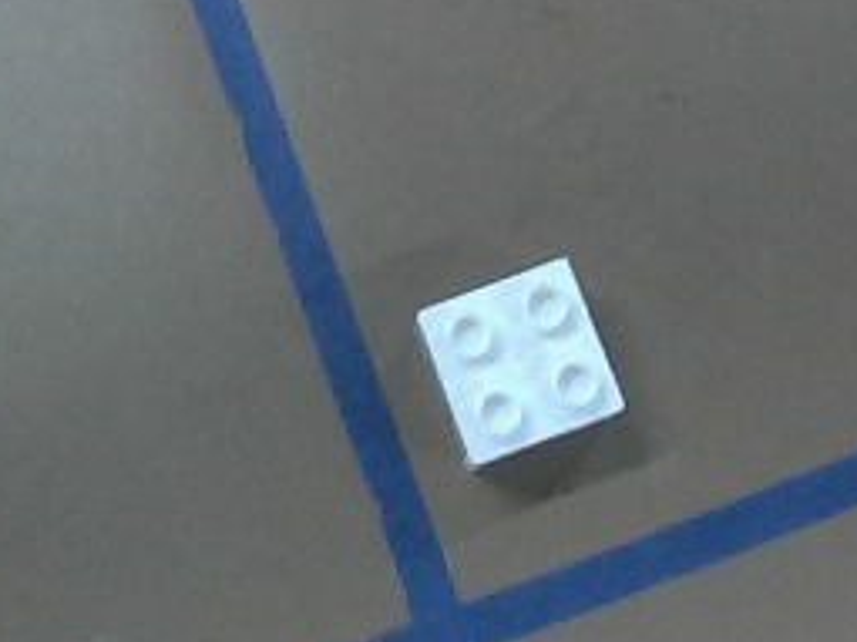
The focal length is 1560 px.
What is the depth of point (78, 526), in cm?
32.1
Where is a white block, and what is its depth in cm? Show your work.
Location: (515, 347)
Edge pixels: (490, 287), (548, 437)
Apparent size = √((548 − 490)² + (437 − 287)²) = 161 px
Actual size ≈ 3.1 cm
Depth = focal length × actual size ÷ apparent size = 1560 × 3.1 ÷ 161 = 30.0 cm
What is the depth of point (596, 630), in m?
0.313
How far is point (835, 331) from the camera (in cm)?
32.0
